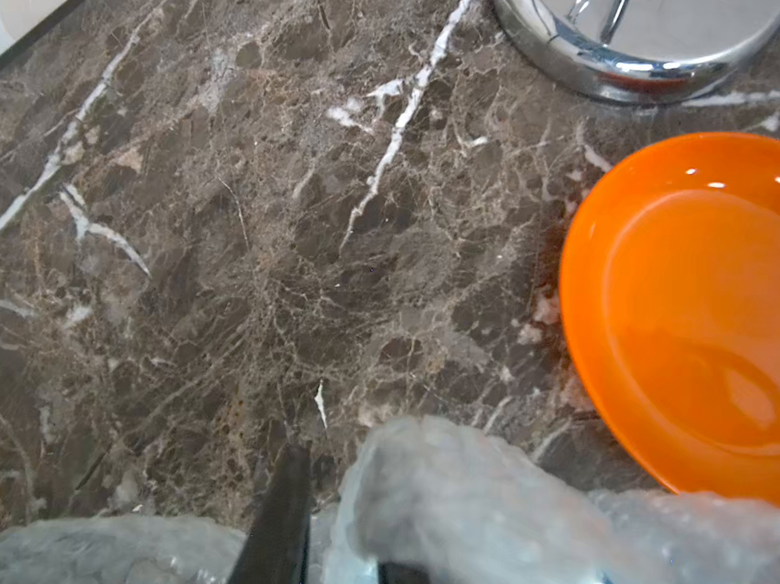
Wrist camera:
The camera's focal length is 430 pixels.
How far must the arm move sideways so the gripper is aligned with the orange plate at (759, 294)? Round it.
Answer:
Right 18cm.
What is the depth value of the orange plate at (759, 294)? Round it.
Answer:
18cm.
